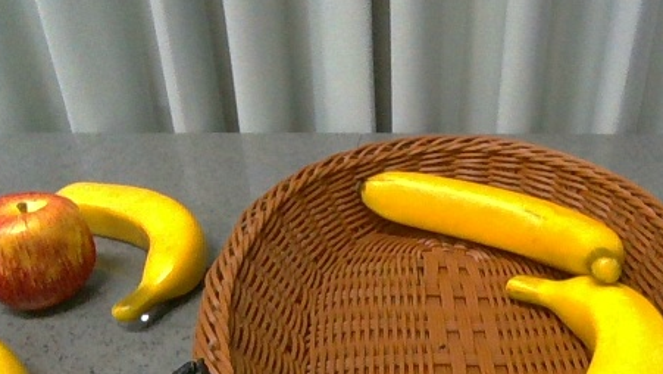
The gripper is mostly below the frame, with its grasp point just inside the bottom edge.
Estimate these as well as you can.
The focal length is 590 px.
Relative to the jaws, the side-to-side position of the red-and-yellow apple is 22 centimetres to the left.
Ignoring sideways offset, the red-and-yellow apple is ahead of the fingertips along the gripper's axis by 22 centimetres.
